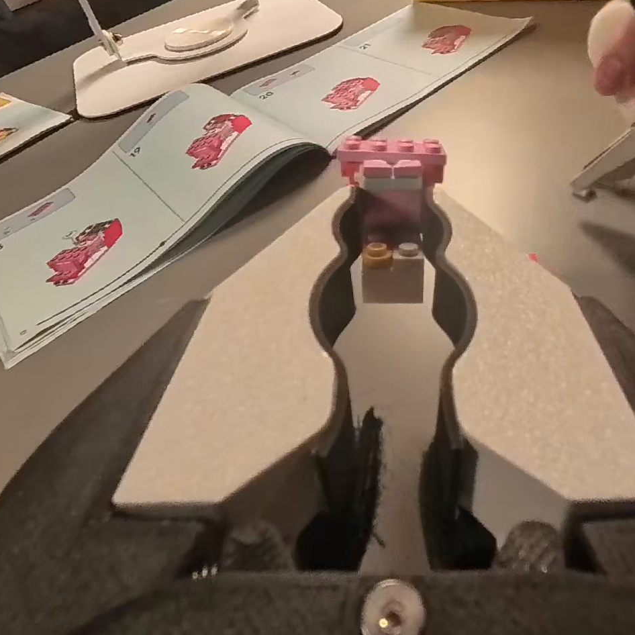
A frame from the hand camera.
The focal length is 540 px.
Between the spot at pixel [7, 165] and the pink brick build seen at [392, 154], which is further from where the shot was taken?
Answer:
spot at pixel [7, 165]
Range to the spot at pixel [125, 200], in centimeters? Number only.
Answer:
33.1
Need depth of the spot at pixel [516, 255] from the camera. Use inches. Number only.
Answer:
4.0
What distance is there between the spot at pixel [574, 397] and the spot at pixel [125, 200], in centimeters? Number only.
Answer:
30.7
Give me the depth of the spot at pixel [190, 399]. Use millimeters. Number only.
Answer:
82
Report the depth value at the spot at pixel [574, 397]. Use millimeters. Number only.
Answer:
74
